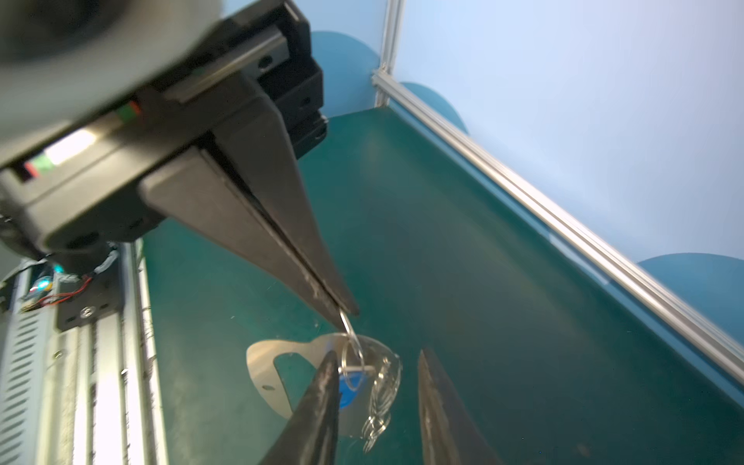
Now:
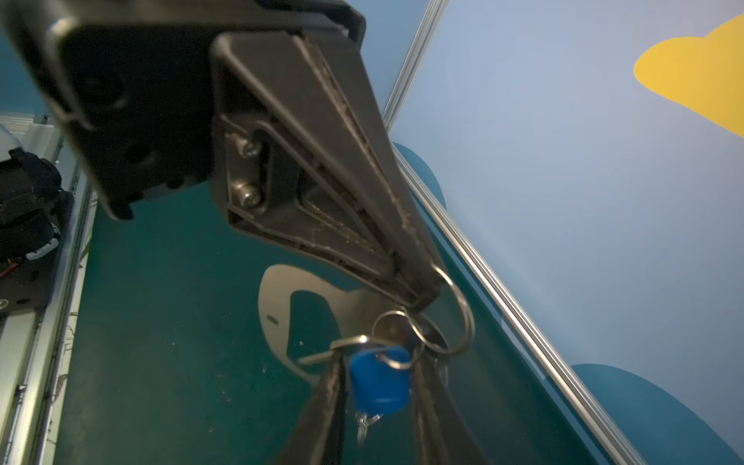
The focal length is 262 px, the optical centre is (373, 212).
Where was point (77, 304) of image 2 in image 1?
[147, 300]
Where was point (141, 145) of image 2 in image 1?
moved
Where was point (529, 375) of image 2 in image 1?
[589, 282]
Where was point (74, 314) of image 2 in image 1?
[147, 308]
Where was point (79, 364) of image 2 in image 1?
[163, 346]
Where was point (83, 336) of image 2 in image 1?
[160, 324]
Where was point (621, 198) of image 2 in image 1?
[677, 53]
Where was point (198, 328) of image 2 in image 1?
[250, 300]
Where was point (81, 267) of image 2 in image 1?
[142, 270]
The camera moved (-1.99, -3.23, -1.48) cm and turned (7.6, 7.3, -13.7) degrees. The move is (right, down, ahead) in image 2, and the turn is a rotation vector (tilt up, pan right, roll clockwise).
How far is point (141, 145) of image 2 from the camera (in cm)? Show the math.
In image 1: it moved, so can't triangulate
Depth ~ 6.6 cm
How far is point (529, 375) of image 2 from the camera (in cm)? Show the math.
In image 1: (589, 282)
Lens distortion: small, but non-square pixels can throw off triangulation
Depth ~ 54.8 cm
